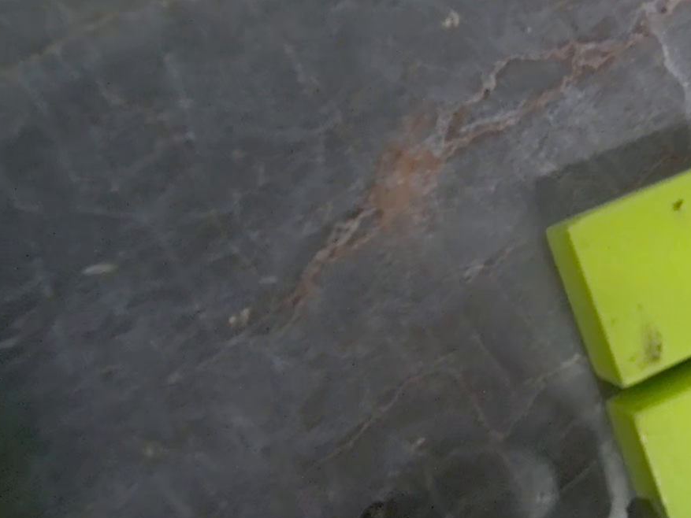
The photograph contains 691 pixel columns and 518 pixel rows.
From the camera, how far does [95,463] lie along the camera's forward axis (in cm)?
10.5

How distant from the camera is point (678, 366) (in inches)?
3.53

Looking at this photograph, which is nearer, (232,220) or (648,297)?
(648,297)

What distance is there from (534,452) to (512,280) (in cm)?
3.2

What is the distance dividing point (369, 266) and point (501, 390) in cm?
3.4

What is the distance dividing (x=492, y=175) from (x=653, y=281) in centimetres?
3.6

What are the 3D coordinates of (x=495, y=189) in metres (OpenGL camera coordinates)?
(0.030, 0.013, -0.100)

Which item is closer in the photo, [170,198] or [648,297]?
[648,297]

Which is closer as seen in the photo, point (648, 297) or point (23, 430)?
point (648, 297)

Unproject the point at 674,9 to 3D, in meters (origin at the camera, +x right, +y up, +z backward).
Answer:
(0.070, 0.051, -0.098)

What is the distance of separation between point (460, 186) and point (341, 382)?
41mm

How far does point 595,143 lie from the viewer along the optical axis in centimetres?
9.8

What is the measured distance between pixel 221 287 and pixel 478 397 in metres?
0.050

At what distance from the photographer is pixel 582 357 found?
0.319 feet

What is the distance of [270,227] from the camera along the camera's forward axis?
104 millimetres

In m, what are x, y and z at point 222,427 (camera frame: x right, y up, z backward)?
(-0.019, -0.027, -0.103)

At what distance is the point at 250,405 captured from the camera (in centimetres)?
10.3

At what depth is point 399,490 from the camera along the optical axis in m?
0.100

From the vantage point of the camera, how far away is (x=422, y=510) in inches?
3.91

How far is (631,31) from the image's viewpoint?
98 mm
